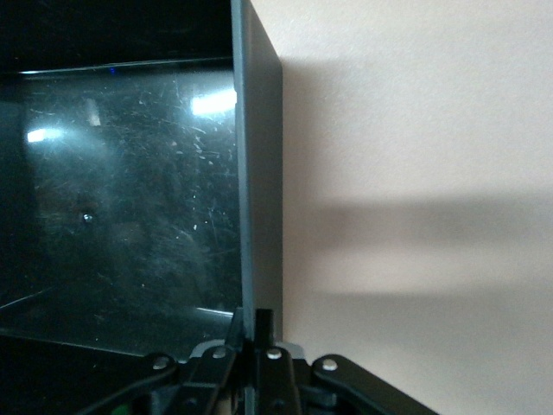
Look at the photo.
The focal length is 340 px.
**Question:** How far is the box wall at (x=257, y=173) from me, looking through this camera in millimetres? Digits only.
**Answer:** 132

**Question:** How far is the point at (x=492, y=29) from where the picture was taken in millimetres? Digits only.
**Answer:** 179

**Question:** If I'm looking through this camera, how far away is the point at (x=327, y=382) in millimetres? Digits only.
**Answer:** 104

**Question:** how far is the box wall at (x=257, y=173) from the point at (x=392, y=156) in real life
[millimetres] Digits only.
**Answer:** 106

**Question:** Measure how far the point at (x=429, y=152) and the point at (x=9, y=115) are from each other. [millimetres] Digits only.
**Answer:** 295

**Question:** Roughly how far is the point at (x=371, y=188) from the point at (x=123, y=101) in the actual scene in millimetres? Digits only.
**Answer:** 175

